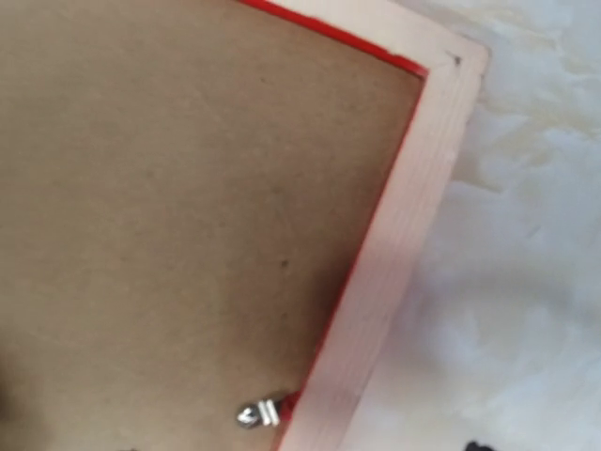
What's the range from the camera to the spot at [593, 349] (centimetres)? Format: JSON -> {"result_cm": 15.0}
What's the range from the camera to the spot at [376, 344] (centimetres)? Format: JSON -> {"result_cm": 12.7}
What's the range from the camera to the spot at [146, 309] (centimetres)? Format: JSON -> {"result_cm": 13.3}
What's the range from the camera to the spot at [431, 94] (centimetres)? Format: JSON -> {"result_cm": 13.0}
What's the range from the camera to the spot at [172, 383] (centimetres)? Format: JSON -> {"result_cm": 13.3}
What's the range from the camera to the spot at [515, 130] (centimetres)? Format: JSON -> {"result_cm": 15.1}
